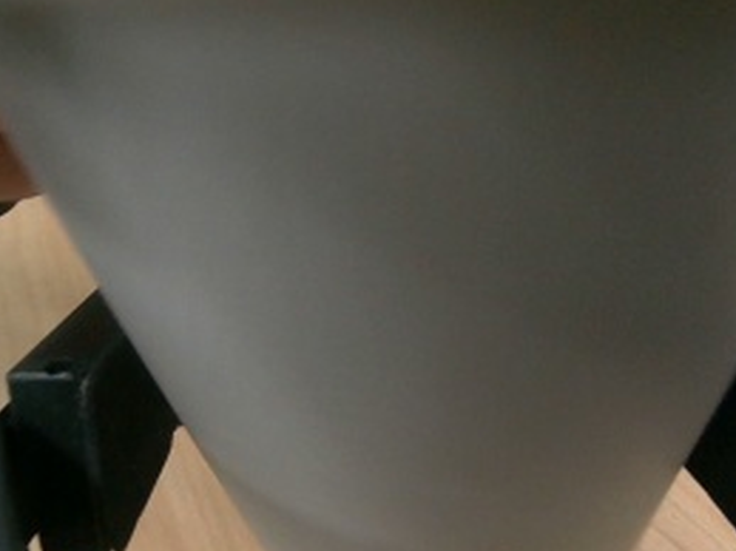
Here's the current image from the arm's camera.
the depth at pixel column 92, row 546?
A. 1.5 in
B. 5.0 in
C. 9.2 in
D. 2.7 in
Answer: D.
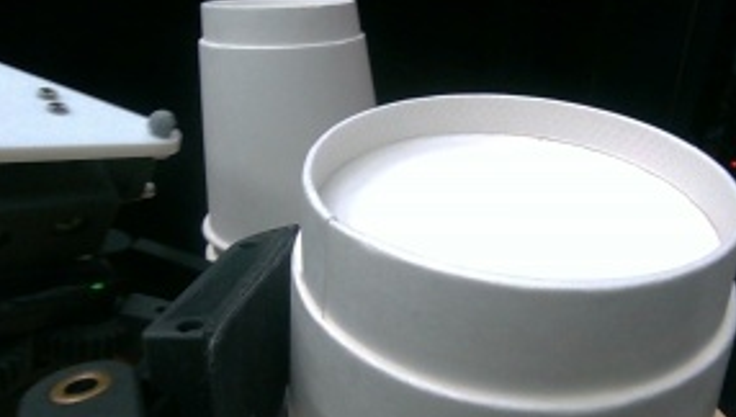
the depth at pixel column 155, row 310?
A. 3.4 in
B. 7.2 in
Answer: B.
